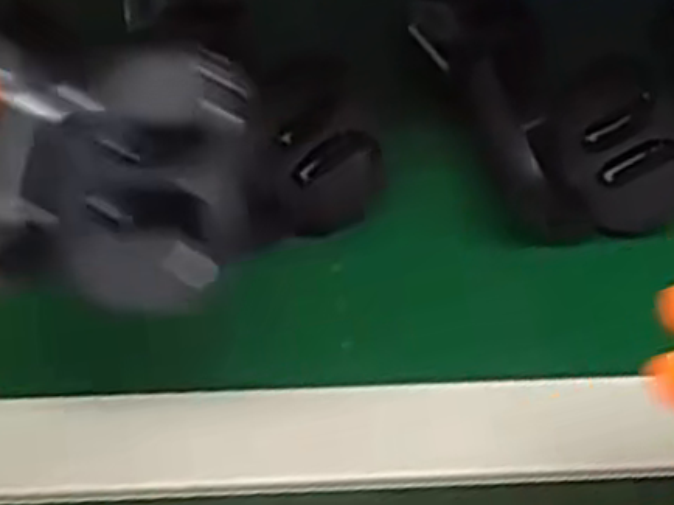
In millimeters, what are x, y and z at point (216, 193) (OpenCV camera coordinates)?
(-38, -19, 363)

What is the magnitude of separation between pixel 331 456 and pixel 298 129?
170 mm

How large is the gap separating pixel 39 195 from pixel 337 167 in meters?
0.17

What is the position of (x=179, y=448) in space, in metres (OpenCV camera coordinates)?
(-0.058, 0.072, 0.426)

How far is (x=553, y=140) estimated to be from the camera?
0.53m

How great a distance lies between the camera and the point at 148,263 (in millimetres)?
362

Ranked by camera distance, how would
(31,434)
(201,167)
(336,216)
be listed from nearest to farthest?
(201,167)
(31,434)
(336,216)

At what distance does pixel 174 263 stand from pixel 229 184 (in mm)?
31

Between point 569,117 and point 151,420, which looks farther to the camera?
point 569,117

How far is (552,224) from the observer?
0.49 metres

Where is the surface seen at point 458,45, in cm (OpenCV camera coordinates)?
(6.0, -10.2, 56.2)

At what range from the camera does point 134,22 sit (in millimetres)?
556

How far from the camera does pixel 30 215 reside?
0.37 metres

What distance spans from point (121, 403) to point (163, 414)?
0.02m

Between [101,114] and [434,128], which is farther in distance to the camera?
[434,128]

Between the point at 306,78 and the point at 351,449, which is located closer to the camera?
the point at 351,449

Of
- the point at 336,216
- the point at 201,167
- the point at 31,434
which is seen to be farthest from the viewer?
the point at 336,216

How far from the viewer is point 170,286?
35.6cm

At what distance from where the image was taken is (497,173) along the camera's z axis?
1.630 feet

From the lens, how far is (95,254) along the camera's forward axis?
1.213 feet

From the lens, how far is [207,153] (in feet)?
1.22

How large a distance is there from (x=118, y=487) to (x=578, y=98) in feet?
0.93
